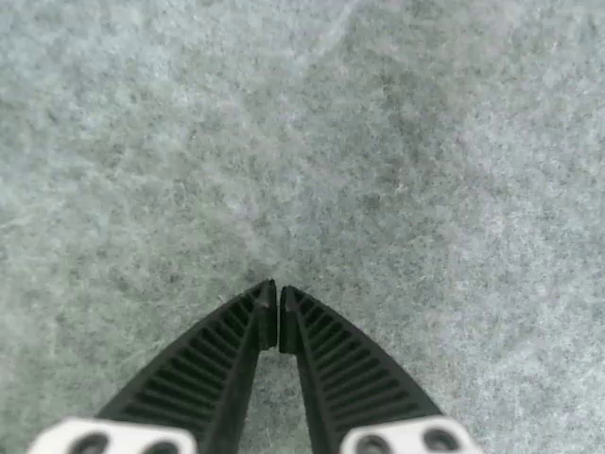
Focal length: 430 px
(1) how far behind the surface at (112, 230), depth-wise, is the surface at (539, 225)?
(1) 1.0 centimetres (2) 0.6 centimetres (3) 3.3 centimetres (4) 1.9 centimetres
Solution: (3) 3.3 centimetres
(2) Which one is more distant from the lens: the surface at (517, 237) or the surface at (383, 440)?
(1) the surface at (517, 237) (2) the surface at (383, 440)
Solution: (1) the surface at (517, 237)
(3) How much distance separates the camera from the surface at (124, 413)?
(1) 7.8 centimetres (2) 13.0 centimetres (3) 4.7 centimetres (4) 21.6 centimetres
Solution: (1) 7.8 centimetres
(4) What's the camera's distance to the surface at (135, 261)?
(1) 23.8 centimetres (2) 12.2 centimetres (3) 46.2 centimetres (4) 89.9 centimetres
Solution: (2) 12.2 centimetres
